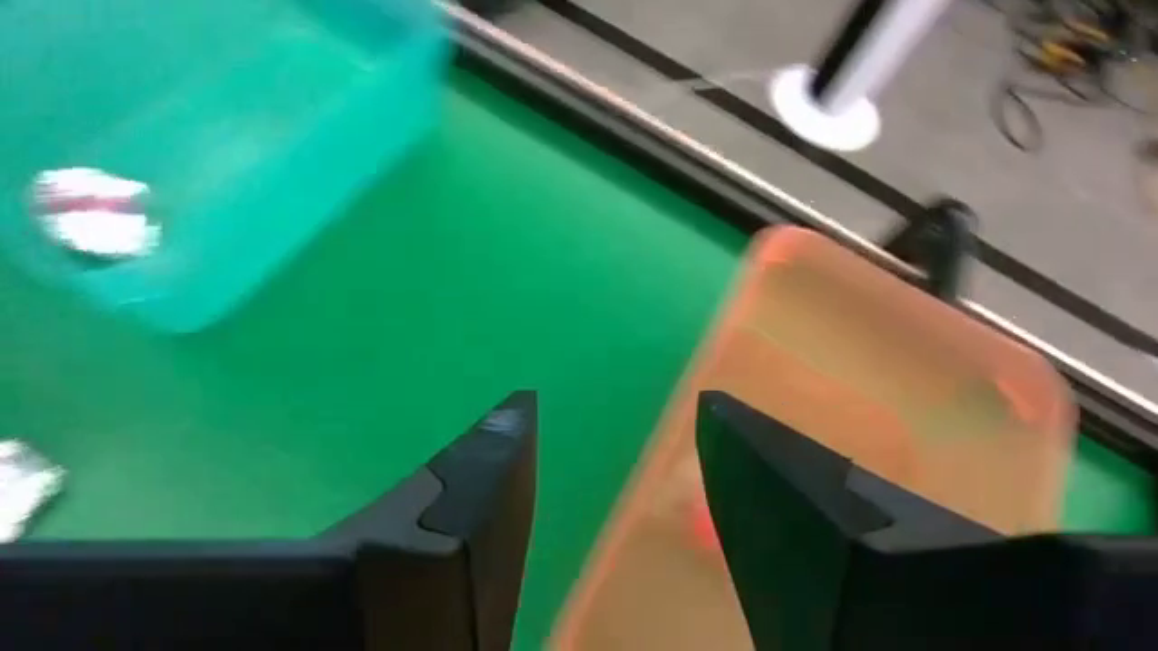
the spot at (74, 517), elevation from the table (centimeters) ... 0.0
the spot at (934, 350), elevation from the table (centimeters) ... 4.4
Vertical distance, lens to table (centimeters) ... 24.3
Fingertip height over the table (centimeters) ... 14.0
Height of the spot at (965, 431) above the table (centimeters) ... 2.5
